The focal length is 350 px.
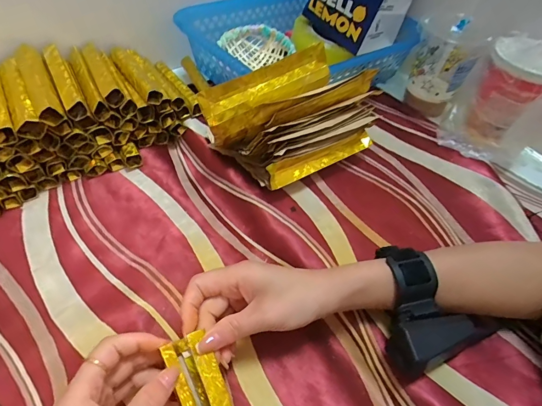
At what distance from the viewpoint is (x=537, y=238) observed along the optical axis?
0.377 meters

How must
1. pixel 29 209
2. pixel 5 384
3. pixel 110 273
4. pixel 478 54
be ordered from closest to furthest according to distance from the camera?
pixel 5 384
pixel 110 273
pixel 29 209
pixel 478 54

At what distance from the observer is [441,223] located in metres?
0.393

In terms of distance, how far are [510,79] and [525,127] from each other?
8.5cm

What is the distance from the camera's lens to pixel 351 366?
30.4 cm

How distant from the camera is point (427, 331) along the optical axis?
0.273 meters

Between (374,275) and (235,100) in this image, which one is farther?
(235,100)

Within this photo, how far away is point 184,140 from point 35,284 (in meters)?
0.237

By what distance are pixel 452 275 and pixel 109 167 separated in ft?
1.258

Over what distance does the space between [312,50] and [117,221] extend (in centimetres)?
27.9

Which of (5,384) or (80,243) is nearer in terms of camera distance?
(5,384)

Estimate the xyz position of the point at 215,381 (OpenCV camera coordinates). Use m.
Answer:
(-0.039, 0.127, 0.249)

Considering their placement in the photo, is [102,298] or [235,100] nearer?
[102,298]

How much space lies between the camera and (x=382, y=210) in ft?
1.301

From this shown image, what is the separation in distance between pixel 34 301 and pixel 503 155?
21.18 inches

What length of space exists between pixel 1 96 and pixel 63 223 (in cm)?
14.2

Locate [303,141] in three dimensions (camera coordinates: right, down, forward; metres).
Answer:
(0.037, -0.069, 0.393)

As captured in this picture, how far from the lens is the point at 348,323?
0.317 m

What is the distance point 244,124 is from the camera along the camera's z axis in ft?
1.269

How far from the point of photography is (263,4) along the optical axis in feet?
1.844

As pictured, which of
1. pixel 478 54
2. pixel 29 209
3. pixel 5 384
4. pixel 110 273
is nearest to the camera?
pixel 5 384

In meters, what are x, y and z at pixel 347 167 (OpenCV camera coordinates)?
(0.097, -0.044, 0.442)

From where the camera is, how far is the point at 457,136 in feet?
1.520
